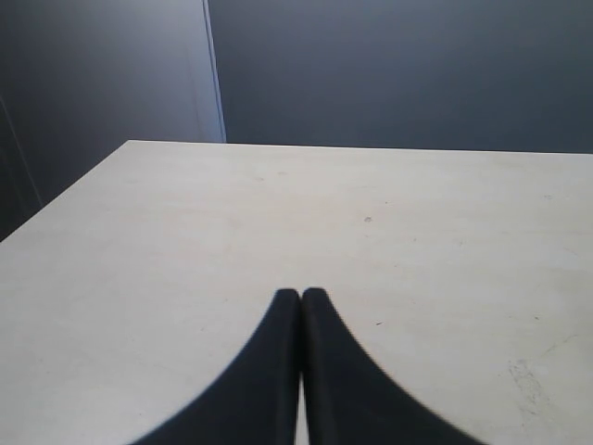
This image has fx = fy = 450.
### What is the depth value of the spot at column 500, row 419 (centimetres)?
Somewhere near 30.9 centimetres.

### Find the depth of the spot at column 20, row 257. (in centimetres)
Roughly 50.3 centimetres from the viewpoint.

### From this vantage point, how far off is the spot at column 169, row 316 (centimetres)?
It's roughly 41.0 centimetres from the lens.

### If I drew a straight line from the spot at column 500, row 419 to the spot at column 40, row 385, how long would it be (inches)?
That's roughly 13.1 inches.

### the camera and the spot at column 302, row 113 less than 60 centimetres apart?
No.

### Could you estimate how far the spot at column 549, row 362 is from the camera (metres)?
The camera is 0.349 metres from the spot at column 549, row 362.

